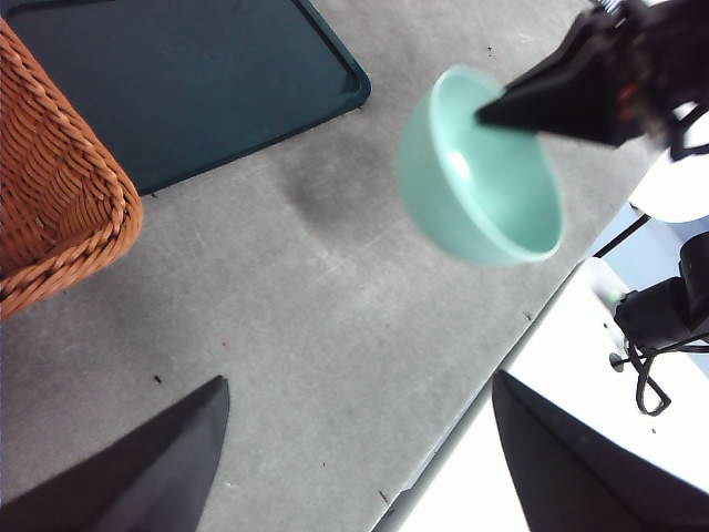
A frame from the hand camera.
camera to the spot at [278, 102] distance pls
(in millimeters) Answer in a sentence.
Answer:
The distance between the lens and the spot at [278, 102] is 418 millimeters.
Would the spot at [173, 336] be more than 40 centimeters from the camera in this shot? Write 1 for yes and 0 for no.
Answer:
0
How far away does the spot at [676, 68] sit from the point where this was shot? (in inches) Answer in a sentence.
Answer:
From the viewpoint of this photo, the spot at [676, 68] is 11.1 inches away.
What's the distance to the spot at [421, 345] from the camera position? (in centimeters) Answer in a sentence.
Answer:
The camera is separated from the spot at [421, 345] by 39.2 centimeters.
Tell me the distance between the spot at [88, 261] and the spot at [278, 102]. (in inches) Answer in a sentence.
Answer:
From the spot at [88, 261] to the spot at [278, 102] it is 9.1 inches.
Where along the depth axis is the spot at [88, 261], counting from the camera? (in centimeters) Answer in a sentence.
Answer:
The range from the camera to the spot at [88, 261] is 23.8 centimeters.
